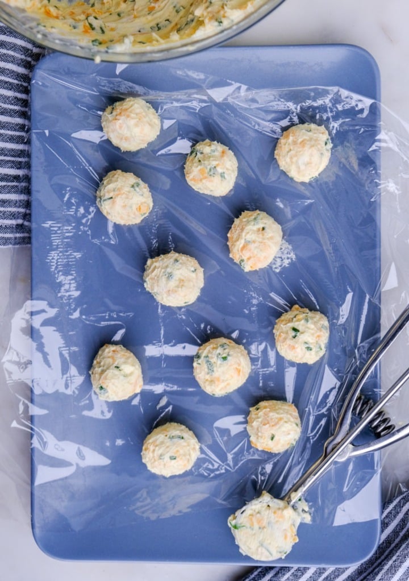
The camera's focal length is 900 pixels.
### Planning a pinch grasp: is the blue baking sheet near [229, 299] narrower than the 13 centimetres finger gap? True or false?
False.

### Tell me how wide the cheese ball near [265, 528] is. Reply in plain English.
4.5 centimetres, roughly.

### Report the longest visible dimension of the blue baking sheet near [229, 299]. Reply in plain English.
It measures roughly 35.7 centimetres.

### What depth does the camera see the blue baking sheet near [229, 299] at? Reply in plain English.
Depth: 63.1 centimetres.

